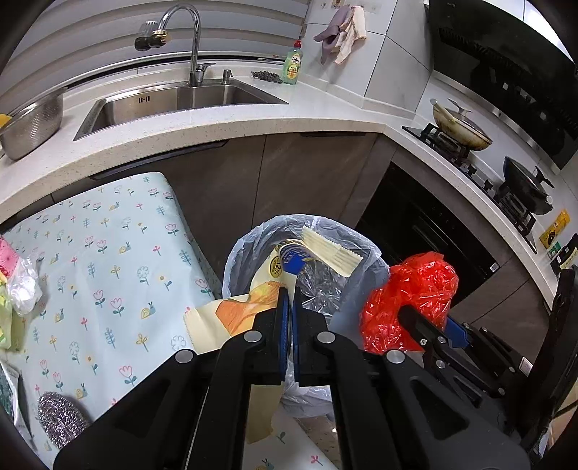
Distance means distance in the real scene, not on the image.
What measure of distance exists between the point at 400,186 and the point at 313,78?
2.137 feet

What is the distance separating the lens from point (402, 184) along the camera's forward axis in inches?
30.25

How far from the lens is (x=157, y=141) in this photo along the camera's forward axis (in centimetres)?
32.4

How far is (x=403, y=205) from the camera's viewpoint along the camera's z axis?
79.3 cm

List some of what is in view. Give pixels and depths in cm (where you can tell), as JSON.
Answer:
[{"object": "stove", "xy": [463, 154], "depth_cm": 70.7}, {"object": "red bag", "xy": [407, 289], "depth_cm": 15.9}, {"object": "sink", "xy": [173, 101], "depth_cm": 64.4}, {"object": "floral cloth", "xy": [108, 253], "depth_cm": 21.7}, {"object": "steel scourer", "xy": [58, 419]}, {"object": "waste bin", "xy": [249, 246], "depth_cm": 27.5}]

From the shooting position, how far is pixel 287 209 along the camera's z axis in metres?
0.769

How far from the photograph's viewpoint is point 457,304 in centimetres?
69.0

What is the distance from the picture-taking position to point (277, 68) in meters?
0.871

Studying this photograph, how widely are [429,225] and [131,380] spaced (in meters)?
0.916

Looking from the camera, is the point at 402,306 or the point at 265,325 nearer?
the point at 265,325

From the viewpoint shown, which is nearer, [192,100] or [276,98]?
[276,98]

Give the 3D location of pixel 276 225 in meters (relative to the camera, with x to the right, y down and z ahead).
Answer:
(-0.018, -0.012, 0.304)

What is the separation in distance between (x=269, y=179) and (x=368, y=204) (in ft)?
1.727

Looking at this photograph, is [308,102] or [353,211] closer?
[308,102]

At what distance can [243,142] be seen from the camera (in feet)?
1.512

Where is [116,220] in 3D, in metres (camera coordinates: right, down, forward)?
(-0.254, -0.021, 0.254)

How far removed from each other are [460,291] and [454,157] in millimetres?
553

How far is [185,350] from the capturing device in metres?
0.068
